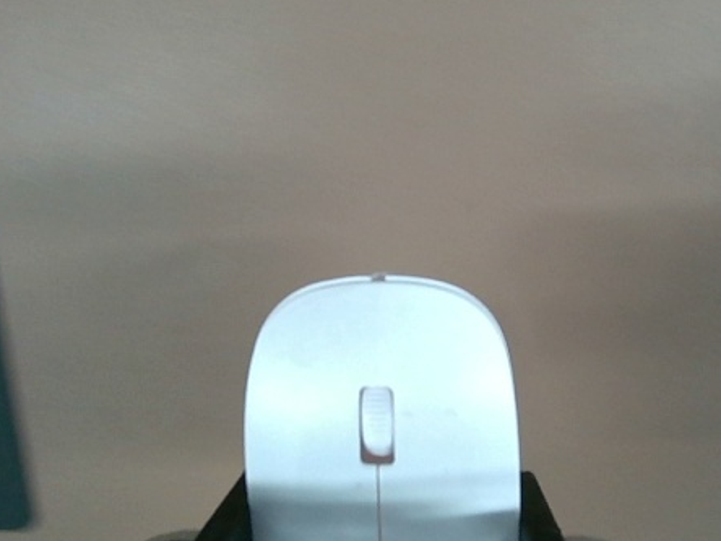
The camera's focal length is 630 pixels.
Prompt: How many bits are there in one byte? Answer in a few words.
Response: Eight bits

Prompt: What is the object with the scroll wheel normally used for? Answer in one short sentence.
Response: It is normally used to move a pointer and click on things on a computer screen.

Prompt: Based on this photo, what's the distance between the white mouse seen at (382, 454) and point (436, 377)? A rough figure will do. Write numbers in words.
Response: two centimetres

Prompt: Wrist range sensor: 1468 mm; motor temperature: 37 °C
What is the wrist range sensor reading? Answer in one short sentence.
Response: The wrist range sensor reads 1468 mm.

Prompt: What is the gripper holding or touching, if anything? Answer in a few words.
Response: A white computer mouse

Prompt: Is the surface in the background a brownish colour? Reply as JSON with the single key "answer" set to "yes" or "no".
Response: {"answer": "yes"}

